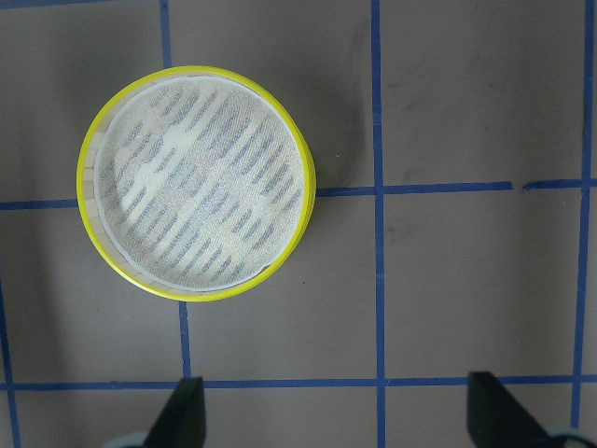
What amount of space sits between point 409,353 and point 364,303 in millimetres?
83

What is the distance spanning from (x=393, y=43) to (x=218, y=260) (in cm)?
30.9

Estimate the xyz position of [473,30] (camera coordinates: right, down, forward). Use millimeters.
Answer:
(189, -213, 480)

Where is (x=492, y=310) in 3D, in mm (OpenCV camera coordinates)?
(226, 107, 518)

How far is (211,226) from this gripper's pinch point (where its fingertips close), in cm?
29.9

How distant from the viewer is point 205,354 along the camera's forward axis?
21.40 inches

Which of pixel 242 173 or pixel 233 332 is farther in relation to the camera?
pixel 233 332

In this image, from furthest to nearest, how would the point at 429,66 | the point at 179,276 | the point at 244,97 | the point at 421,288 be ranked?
the point at 421,288, the point at 429,66, the point at 179,276, the point at 244,97

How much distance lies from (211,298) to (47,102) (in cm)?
32.7

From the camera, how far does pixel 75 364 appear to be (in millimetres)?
554

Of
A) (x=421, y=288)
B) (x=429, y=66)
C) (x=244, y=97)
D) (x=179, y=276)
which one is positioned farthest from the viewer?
(x=421, y=288)

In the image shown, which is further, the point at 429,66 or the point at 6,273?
the point at 6,273

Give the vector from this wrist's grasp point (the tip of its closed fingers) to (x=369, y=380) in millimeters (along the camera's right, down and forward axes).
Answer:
(71, 138, 377)

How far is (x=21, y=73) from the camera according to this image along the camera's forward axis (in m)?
0.512

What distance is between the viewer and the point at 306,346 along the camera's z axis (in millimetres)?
536

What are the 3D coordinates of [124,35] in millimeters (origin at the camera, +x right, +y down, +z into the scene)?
(-209, -216, 501)

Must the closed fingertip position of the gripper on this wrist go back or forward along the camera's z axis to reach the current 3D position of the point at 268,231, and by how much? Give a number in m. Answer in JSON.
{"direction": "forward", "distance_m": 0.272}

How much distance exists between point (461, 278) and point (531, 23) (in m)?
0.298

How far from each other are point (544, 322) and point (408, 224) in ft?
0.667

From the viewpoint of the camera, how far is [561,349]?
520mm

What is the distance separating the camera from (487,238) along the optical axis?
1.666 feet

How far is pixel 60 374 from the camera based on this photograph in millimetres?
557

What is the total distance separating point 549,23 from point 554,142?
13.1 cm

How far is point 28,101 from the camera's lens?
1.693ft

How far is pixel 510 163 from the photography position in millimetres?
496

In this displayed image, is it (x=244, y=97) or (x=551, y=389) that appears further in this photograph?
(x=551, y=389)

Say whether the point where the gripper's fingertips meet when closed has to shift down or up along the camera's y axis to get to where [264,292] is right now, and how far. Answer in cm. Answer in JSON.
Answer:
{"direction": "down", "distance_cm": 2.8}
